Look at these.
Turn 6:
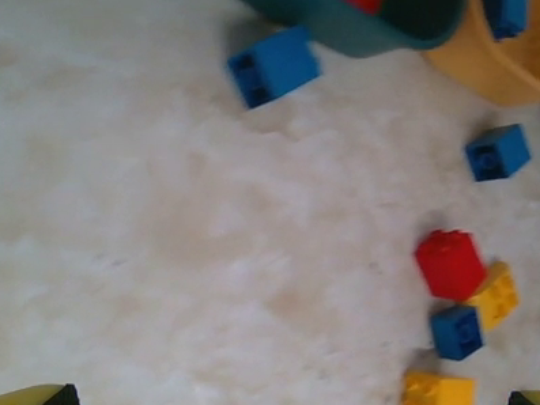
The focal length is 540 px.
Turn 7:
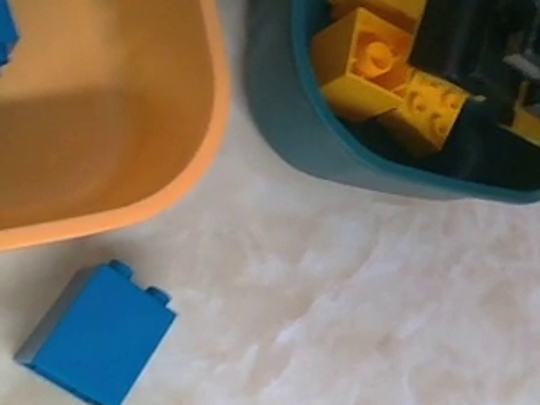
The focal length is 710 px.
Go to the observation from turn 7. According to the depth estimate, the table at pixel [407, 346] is 34.9 cm from the camera.
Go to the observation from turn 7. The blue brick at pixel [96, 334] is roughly 3.6 cm across.
